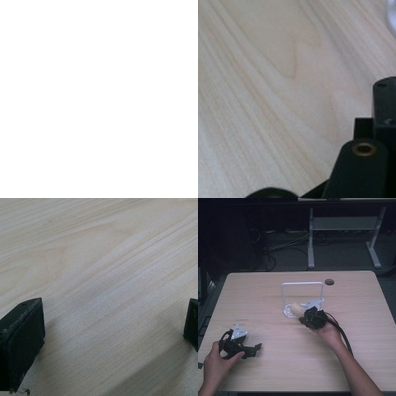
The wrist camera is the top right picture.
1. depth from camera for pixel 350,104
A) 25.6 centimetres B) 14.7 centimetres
B
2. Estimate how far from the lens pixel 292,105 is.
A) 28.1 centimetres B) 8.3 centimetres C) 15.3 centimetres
C
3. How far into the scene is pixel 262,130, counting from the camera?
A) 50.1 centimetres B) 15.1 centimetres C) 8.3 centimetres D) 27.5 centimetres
B
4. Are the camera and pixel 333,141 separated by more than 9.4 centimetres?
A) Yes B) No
A
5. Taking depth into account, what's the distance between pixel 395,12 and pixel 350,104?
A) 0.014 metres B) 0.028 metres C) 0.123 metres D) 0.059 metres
D
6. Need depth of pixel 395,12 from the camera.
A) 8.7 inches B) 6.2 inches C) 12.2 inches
B
